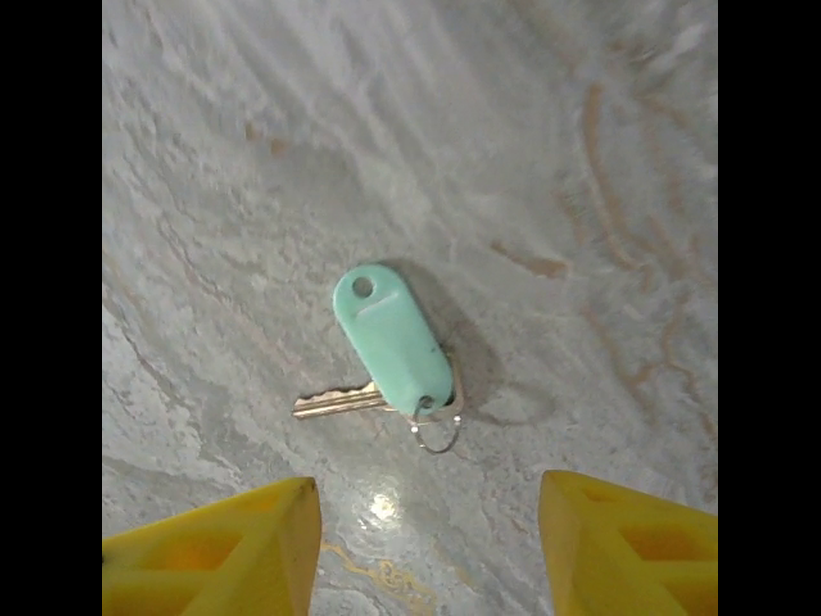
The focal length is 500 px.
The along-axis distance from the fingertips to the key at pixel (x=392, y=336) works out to 2.4 inches.
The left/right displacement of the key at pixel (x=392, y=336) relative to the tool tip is 0.4 inches left.
